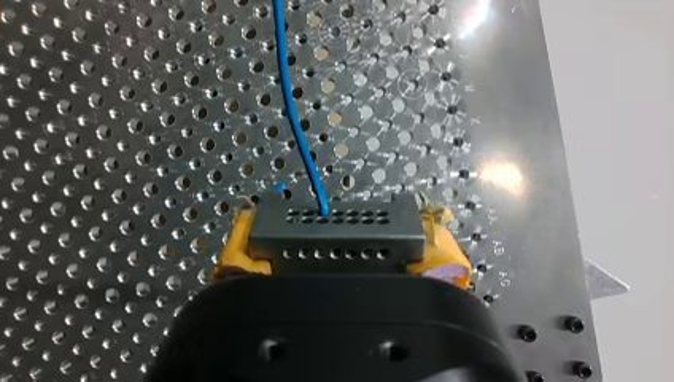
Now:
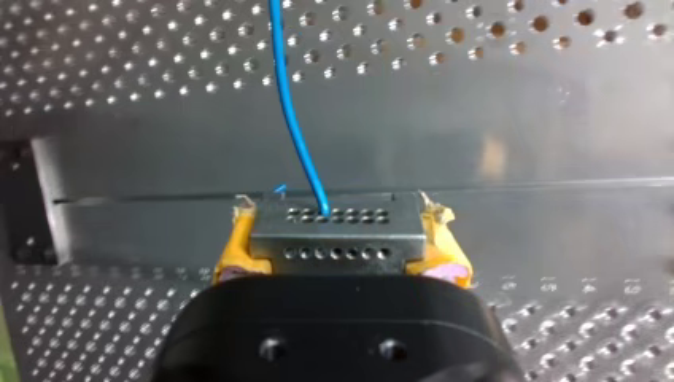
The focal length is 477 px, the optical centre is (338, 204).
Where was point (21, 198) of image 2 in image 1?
out of view
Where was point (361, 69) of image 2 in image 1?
out of view
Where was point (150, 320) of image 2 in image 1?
out of view
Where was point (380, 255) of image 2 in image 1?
moved
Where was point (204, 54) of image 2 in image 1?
out of view
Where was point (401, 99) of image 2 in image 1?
out of view
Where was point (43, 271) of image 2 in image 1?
out of view
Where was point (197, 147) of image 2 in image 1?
out of view
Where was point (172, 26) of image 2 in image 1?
out of view
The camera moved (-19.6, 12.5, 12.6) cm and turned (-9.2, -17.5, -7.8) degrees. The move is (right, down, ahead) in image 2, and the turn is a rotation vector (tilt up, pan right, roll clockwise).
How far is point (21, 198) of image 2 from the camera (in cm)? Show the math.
Same point in image 1: out of view, so can't triangulate
Depth by eye ≈ 39.5 cm
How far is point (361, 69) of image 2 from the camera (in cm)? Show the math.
Same point in image 1: out of view, so can't triangulate
Depth by eye ≈ 29.4 cm
